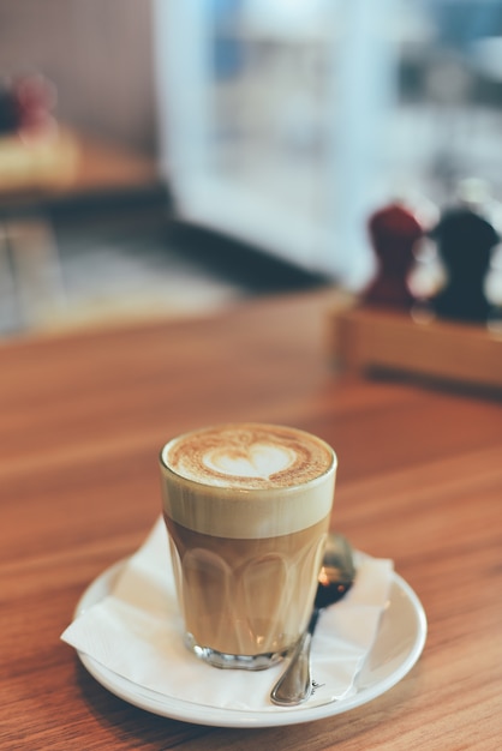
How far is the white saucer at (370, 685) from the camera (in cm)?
46.0
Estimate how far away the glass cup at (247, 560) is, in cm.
48.6
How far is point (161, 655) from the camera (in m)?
0.49
